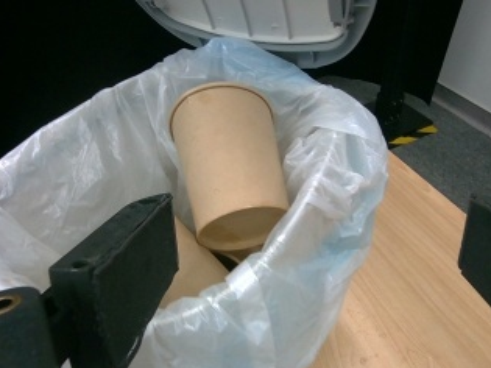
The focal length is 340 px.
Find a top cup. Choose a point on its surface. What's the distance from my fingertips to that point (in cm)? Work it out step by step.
Where the fingertips would meet: pixel (315, 206), depth ~ 11.2 cm
Top cup: pixel (228, 164), depth ~ 17.8 cm
Forward = object depth - fingertip depth = 17.8 - 11.2 = 6.6 cm
Right of the fingertips ~ -4.1 cm
Down from the fingertips ~ -1.8 cm
Total distance = sqrt(forward**2 + right**2 + down**2) = sqrt(6.6**2 + (-4.1)**2 + (-1.8)**2) = 8.0 cm
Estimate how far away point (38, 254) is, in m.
0.184
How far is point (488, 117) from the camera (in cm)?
150.5
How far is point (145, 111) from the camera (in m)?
0.266
